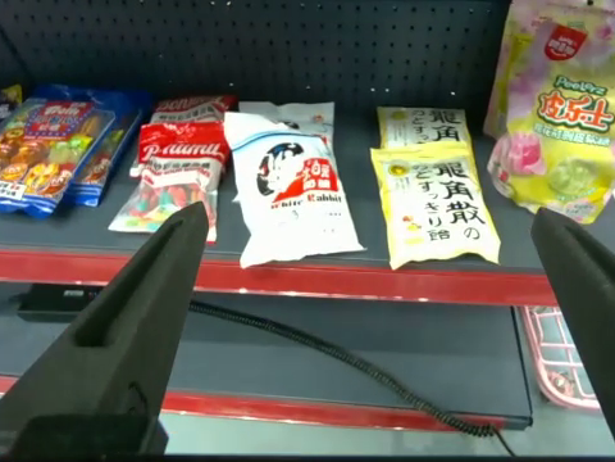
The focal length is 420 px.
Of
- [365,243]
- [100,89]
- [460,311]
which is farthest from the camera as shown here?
[460,311]

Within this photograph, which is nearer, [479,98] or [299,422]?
[479,98]

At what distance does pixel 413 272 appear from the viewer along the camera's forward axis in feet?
1.457

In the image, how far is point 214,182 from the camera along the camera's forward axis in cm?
52.5

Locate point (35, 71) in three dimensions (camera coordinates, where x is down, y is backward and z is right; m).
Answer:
(-0.233, -0.664, -0.395)

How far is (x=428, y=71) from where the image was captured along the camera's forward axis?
1.860 ft

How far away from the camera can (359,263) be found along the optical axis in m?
0.450

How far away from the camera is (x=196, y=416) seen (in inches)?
30.16

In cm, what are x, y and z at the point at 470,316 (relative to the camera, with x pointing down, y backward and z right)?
(16.4, -78.4, 31.3)

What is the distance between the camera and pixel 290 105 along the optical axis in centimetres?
58.7

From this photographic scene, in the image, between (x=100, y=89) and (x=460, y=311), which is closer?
(x=100, y=89)

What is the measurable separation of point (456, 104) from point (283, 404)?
1.822 ft

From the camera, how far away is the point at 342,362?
752 millimetres

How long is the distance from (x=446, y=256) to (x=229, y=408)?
0.508m

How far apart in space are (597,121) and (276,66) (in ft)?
1.309

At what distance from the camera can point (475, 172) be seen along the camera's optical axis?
516 mm

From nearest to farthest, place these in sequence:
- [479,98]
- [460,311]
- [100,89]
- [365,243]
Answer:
[365,243] → [479,98] → [100,89] → [460,311]

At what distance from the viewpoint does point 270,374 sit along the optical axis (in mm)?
754

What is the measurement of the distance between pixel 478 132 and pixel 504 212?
0.145m

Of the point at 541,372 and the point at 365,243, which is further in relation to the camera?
the point at 541,372

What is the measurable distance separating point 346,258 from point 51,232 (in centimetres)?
34.0

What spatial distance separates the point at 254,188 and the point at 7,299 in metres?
0.680

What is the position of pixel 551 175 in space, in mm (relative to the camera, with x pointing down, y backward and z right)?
(-61, -447, 268)
